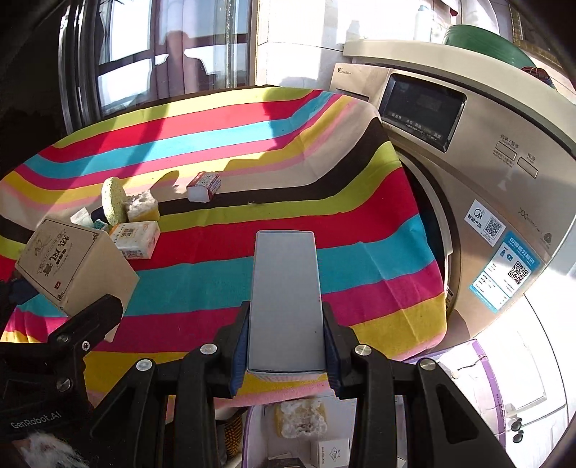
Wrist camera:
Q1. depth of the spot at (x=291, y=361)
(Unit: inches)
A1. 3in

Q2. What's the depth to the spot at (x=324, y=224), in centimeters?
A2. 30cm

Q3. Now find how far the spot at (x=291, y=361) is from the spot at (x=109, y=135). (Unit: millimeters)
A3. 656mm

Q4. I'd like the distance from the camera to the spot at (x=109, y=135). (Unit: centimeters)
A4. 40cm

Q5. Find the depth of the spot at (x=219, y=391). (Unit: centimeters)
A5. 6cm

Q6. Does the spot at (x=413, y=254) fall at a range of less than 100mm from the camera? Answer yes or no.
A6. No

